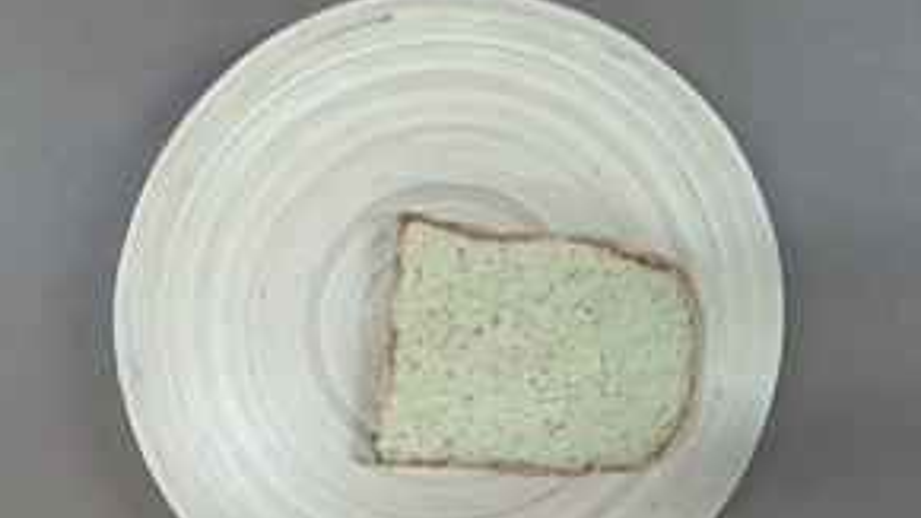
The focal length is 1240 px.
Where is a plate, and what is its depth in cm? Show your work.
Location: (477, 106)
Edge pixels: (115, 322), (779, 322)
Size in pixels = 779 - 115 = 664 px
Real size ≈ 30.3 cm
Distance = focal length · real size / size in pixels = 1240 · 30.3 / 664 = 56.6 cm
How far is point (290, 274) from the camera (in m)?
0.577
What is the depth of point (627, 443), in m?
0.569
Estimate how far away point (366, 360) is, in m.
0.589
